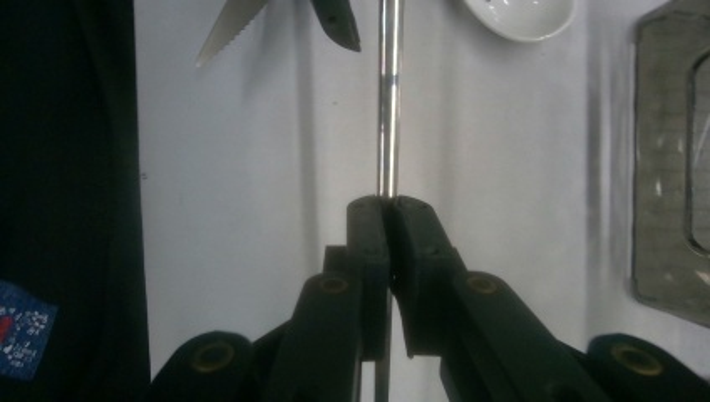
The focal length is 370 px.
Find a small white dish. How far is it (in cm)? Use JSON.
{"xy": [523, 20], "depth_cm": 18.0}
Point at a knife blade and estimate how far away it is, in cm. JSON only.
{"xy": [228, 19], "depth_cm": 14.6}
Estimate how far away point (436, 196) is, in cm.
18.0
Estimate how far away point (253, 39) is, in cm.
17.1
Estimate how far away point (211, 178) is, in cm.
17.0
